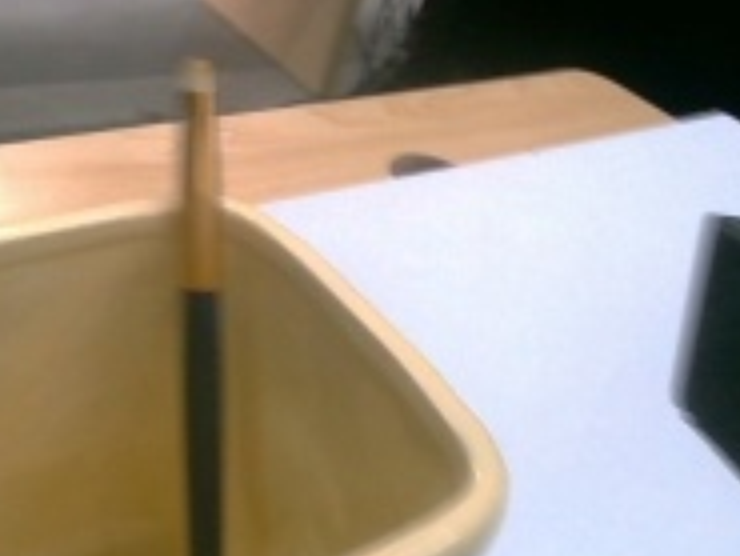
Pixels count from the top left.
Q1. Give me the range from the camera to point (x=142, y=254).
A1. 158 millimeters, roughly.

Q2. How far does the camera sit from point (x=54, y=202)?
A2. It's about 365 millimeters away.

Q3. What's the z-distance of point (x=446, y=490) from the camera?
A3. Somewhere near 136 millimeters.

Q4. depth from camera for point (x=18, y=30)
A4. Maybe 1925 millimeters.

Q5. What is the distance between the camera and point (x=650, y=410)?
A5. The depth is 342 millimeters.

